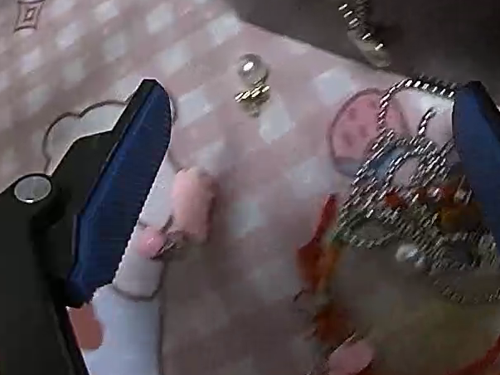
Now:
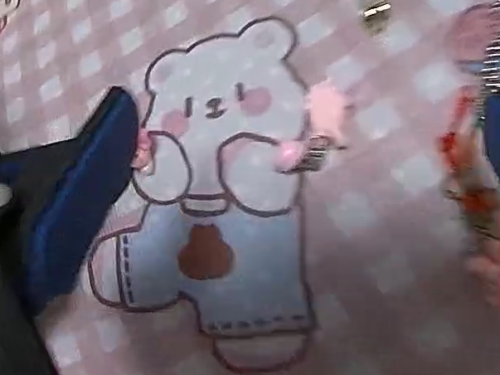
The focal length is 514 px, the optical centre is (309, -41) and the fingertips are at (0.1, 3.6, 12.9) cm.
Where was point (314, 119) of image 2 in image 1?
[177, 209]
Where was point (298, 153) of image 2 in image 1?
[159, 244]
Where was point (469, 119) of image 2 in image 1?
[334, 231]
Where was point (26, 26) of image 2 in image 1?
out of view
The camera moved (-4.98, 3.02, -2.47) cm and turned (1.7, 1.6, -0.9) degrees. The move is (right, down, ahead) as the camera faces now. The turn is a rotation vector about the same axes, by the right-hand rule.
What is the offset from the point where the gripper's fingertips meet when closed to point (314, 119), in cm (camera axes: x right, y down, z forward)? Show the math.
Match in image 1: (177, 209)
Lens distortion: too large to triangulate
Depth by eye ≈ 17.4 cm
Right of the camera ≈ 0.2 cm
Down from the camera ≈ 5.6 cm
From the fingertips = (right, down, depth) - fingertips = (0.2, 5.6, 17.4) - (0.1, 3.6, 12.9) = (0.1, 2.0, 4.5) cm
Would closing now pinch that exact spot? no
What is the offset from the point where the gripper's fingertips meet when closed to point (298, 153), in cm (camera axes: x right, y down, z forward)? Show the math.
Match in image 1: (159, 244)
Lens distortion: too large to triangulate
Depth by eye ≈ 16.7 cm
Right of the camera ≈ -0.4 cm
Down from the camera ≈ 6.7 cm
From the fingertips = (right, down, depth) - fingertips = (-0.4, 6.7, 16.7) - (0.1, 3.6, 12.9) = (-0.5, 3.1, 3.8) cm
Would closing now pinch that exact spot? no
